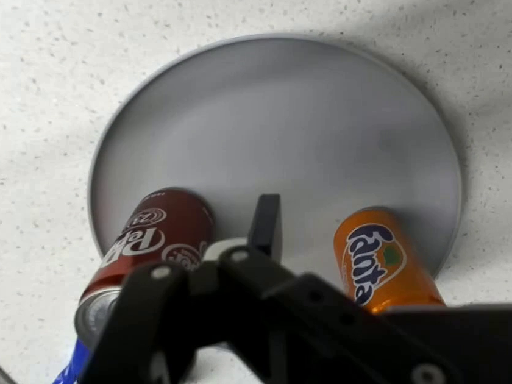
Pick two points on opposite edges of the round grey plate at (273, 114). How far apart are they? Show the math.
Actual span ≈ 24.5 cm
Edge pixels: (105, 131), (460, 181)
Span in the image = √((460 − 105)² + (181 − 131)²) = 359 px
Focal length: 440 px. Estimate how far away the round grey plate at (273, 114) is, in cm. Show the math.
Distance from the camera = focal length × actual span ÷ span in the image = 440 × 24.5 ÷ 359 = 30.0 cm
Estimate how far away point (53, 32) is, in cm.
27.1
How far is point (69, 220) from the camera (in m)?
0.33
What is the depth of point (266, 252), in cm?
12.1
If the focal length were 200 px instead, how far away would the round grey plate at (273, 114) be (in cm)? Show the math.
Distance from the camera = focal length × actual span ÷ span in the image = 200 × 24.5 ÷ 359 = 13.6 cm
